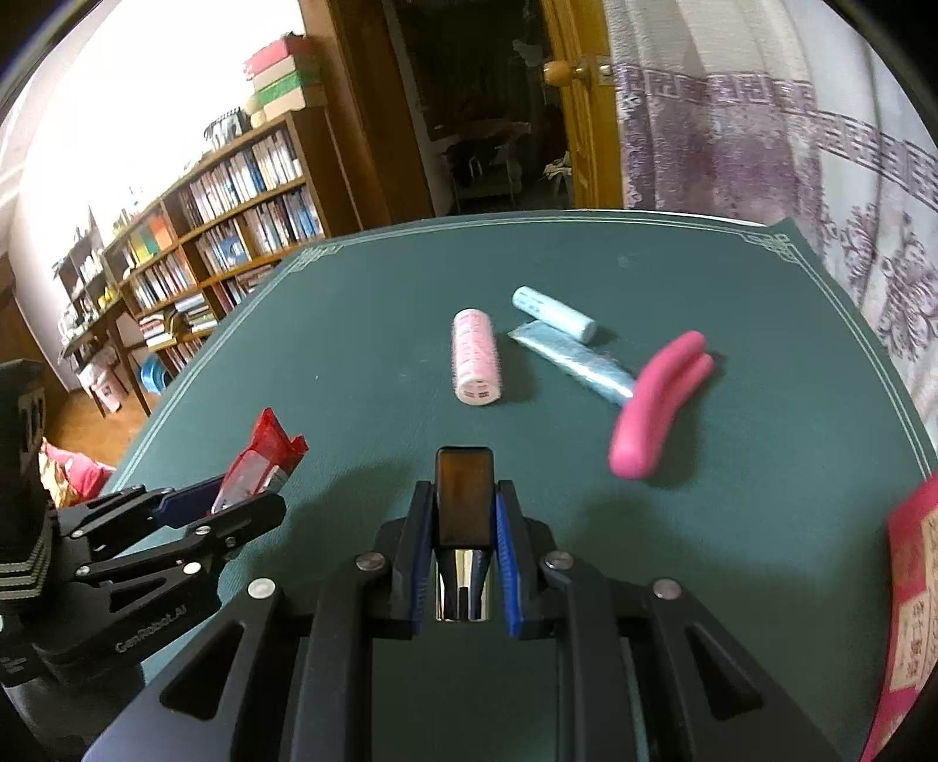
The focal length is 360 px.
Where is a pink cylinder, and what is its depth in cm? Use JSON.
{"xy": [476, 364], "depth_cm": 21.1}
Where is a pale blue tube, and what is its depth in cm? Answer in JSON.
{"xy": [554, 314], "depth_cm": 24.1}
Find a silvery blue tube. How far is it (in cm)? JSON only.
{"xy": [578, 364], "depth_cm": 21.0}
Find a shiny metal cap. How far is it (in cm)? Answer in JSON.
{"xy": [463, 582], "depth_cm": 9.5}
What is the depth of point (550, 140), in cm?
281.6
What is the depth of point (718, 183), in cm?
37.1
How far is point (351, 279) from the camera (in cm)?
38.8
